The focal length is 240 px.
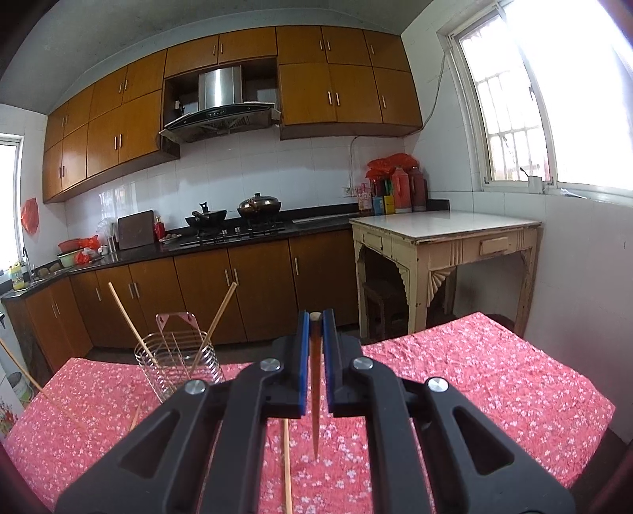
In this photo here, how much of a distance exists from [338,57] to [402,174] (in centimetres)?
106.1

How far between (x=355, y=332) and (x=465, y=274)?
0.896 m

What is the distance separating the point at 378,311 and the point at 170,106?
2.146m

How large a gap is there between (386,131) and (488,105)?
2.992ft

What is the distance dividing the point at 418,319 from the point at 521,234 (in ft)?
2.022

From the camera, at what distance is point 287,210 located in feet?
6.384

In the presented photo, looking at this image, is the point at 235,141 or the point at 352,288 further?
the point at 235,141

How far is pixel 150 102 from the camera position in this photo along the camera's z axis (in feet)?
4.001

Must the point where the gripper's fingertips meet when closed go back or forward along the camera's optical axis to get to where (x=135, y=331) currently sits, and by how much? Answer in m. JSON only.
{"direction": "forward", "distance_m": 0.193}

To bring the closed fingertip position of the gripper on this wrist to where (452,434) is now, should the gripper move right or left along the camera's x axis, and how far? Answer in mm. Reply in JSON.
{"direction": "right", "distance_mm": 32}

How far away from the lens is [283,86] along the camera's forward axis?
138.3cm

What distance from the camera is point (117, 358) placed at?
4.237 ft

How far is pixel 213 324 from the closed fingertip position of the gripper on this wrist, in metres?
0.261

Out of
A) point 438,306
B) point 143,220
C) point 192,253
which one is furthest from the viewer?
point 143,220

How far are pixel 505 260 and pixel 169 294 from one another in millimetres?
2093

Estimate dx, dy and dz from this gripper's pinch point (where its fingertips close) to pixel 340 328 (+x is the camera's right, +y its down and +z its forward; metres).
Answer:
(0.176, 0.460, 1.536)

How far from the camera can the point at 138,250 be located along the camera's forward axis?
154.7 cm

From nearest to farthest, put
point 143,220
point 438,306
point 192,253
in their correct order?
point 192,253 < point 438,306 < point 143,220

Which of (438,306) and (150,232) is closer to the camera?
(438,306)

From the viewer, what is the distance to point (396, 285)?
4.062 feet

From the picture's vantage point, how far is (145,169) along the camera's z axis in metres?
1.650

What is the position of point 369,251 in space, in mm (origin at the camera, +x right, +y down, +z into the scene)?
(325, -41, 1443)

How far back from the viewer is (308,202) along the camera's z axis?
77.28 inches

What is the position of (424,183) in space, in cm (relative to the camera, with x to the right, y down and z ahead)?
(86.8, -59.3, 173.7)

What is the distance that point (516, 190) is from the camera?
935mm

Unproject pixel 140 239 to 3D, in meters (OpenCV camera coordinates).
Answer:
(-1.499, -0.163, 1.687)

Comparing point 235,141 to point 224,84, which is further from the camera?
point 235,141
